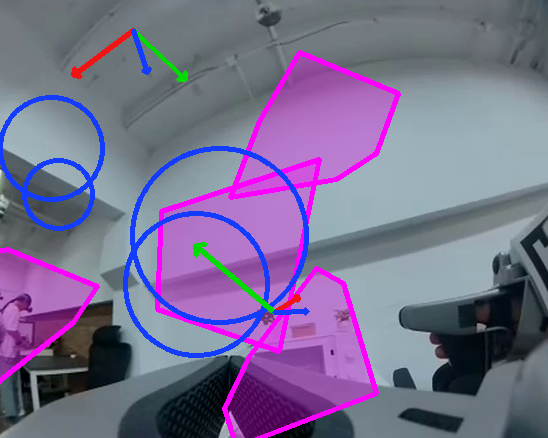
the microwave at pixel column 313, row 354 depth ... 79.5 cm
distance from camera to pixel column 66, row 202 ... 213.2 cm
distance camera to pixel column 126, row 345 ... 95.6 cm
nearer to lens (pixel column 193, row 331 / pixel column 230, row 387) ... Pixel column 230, row 387
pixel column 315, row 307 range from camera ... 107.2 cm
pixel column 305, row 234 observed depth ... 111.0 cm
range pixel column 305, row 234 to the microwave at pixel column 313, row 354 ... 63.1 cm
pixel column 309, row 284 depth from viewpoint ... 114.0 cm
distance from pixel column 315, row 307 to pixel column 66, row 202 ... 396.2 cm
